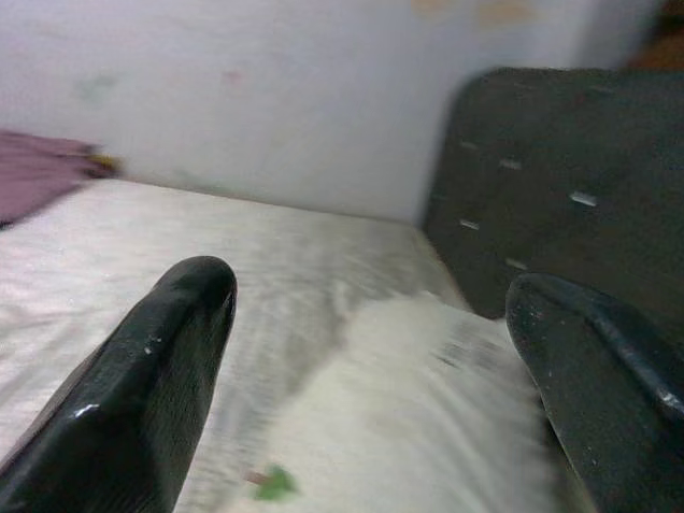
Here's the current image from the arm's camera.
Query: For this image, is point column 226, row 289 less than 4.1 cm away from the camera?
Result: Nope.
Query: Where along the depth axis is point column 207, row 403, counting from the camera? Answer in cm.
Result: About 8.9 cm.
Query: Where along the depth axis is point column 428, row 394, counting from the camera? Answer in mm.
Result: About 468 mm.
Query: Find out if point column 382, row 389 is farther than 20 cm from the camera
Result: Yep.
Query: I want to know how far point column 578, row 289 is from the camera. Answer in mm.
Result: About 83 mm.
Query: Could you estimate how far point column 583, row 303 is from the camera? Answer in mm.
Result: About 78 mm.
